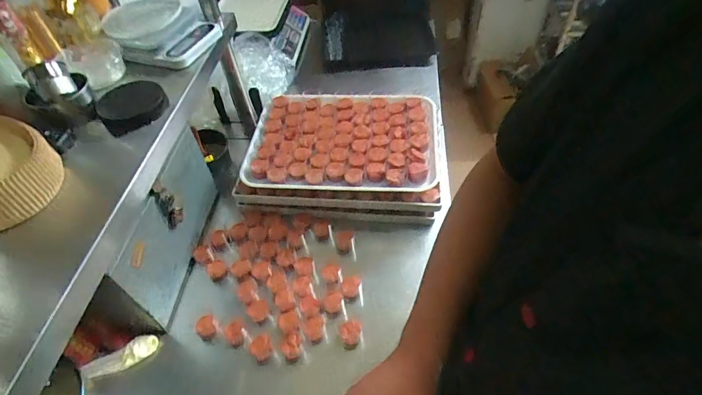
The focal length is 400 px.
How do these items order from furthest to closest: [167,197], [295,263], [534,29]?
[534,29] → [295,263] → [167,197]

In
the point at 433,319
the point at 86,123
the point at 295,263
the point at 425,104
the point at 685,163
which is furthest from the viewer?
the point at 425,104

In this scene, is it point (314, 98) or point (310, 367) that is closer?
point (310, 367)

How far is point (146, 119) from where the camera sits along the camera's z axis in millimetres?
644

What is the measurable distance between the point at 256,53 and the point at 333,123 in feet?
1.318

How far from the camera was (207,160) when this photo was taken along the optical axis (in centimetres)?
99.9

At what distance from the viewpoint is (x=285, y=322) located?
0.721m

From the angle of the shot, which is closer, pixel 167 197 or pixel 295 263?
pixel 167 197

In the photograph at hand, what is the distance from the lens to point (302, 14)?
1.454m

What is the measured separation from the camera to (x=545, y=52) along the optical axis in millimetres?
2006

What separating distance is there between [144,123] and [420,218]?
0.548 metres

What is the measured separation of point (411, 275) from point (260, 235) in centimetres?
33.7

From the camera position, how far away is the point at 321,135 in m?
0.883

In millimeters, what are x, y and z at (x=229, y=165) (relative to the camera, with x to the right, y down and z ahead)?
(-310, -82, 1026)

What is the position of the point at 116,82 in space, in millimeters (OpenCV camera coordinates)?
(-435, -214, 745)

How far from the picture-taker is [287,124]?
3.040 ft

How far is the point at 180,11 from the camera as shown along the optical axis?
0.779 metres

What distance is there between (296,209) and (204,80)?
1.260 ft

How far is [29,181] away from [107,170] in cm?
16.8

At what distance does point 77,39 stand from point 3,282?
1.649 ft

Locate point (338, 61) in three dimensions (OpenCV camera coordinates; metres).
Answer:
(-0.044, -0.495, 1.462)

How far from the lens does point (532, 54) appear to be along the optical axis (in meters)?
2.003

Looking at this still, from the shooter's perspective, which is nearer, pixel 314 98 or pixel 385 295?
pixel 385 295
